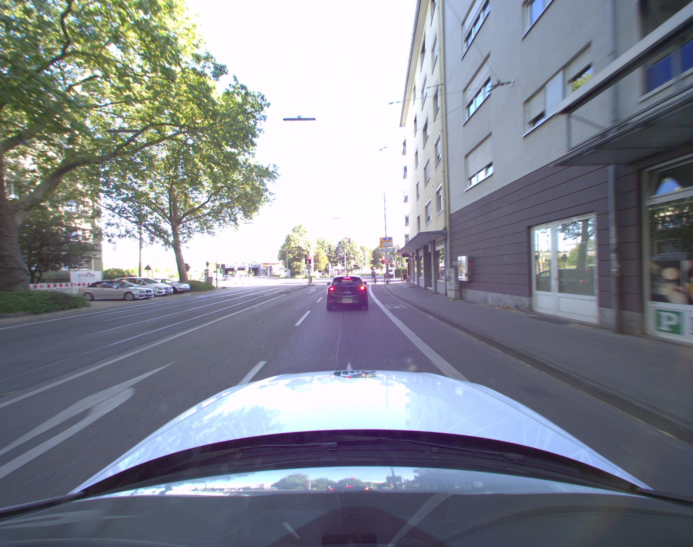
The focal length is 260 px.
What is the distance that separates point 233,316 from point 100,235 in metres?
23.9

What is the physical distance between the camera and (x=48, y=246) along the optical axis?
21.2 metres

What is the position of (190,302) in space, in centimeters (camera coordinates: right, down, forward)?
(-937, 175, 1512)

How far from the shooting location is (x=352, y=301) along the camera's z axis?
9.96 meters

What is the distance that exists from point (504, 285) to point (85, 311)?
1982 centimetres

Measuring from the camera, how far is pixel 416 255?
23.1 m

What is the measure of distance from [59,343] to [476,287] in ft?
41.4

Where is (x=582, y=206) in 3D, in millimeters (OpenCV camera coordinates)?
(5111, -1432, 5718)

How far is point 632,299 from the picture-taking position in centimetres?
481

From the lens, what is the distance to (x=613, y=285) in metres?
5.01

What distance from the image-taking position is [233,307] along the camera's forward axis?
12.0 m

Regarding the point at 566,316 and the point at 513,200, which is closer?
the point at 566,316

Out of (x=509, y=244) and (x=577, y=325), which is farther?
(x=509, y=244)

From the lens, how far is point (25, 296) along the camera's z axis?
12.5m

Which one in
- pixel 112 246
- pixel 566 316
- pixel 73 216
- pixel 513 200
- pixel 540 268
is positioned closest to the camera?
pixel 566 316

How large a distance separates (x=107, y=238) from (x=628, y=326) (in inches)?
1350

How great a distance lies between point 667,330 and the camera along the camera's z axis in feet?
14.4

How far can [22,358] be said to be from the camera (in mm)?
4974

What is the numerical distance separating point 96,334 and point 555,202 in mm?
12527

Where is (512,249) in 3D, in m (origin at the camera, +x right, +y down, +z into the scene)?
(5.02, -0.69, 8.09)

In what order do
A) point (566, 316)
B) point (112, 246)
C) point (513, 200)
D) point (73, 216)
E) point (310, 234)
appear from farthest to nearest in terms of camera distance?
point (310, 234) > point (73, 216) > point (112, 246) > point (513, 200) > point (566, 316)

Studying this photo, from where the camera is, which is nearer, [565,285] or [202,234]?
[565,285]

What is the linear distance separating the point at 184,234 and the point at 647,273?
115ft
